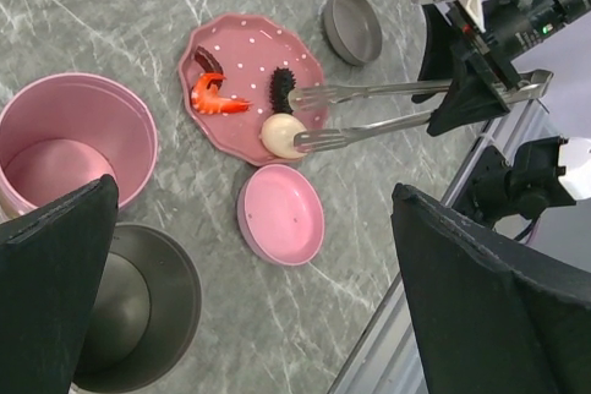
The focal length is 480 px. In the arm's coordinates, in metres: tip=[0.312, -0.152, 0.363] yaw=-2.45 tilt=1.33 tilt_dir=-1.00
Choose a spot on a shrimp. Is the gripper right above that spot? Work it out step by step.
Shrimp: pixel (207, 102)
Where the gripper would land: (97, 292)
Gap right in the image: about 0.081 m
Gap up in the image: about 0.203 m
Image right, in the arm's axes = (cos(yaw), sin(yaw)) = (cos(-2.45), sin(-2.45)) = (-0.770, -0.638)
Image up, in the arm's axes = (-sin(yaw), cos(yaw)) = (0.638, -0.770)
Move = gap right * image right + gap up * image up = 0.081 * (-0.770, -0.638) + 0.203 * (0.638, -0.770) = (0.067, -0.208) m
New position = tip + move = (0.312, -0.152) + (0.067, -0.208) = (0.379, -0.360) m
Length of the move = sqrt(0.067^2 + (-0.208)^2) = 0.219 m
Lined up (within 0.02 m)? 0.219 >= 0.02, so no
